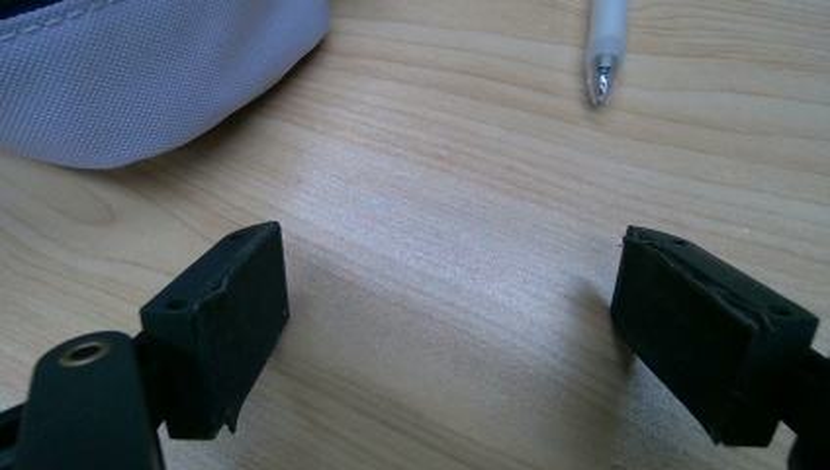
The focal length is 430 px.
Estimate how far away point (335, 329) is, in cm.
10.0
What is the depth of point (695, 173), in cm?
12.1
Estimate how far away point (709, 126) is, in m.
0.129
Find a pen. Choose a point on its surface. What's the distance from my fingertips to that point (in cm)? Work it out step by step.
Where the fingertips would meet: pixel (447, 259), depth ≈ 11.2 cm
Pen: pixel (599, 61), depth ≈ 13.0 cm
Ahead = object depth − fingertip depth = 13.0 − 11.2 = 1.8 cm
Right of the fingertips ≈ 4.8 cm
Down from the fingertips ≈ -6.0 cm
Distance = √(ahead² + right² + down²) = √(1.8² + 4.8² + (-6.0)²) = 7.9 cm
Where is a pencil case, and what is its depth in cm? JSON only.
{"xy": [128, 73], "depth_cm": 9.0}
